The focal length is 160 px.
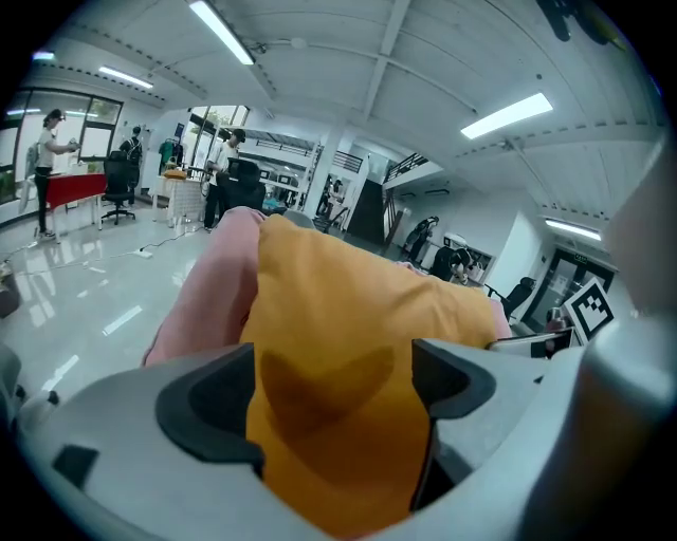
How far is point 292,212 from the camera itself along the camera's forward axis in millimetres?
1324

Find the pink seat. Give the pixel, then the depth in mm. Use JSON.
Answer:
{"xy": [207, 296], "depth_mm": 130}

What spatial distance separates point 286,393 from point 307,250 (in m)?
0.13

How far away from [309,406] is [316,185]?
3207 mm

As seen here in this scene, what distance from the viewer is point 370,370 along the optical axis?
11.0 centimetres

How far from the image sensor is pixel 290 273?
132 millimetres

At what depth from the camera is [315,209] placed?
2999 mm

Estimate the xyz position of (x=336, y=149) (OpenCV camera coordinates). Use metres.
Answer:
(0.021, -2.241, 2.606)

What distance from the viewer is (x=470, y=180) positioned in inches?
107.45

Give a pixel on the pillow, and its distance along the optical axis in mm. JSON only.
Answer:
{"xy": [349, 317], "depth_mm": 122}

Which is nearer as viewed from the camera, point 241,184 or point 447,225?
point 241,184

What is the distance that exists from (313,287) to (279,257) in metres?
0.04

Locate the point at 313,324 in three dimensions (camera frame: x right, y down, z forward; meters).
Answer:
(-0.017, 0.043, 0.116)

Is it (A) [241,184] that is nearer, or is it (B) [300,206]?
(A) [241,184]

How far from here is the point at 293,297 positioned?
123 millimetres

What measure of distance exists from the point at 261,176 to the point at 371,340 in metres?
3.13

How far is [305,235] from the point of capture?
0.524ft

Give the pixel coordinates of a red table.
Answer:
(74,191)

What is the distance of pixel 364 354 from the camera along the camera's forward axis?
113 millimetres

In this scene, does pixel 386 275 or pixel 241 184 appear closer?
pixel 386 275
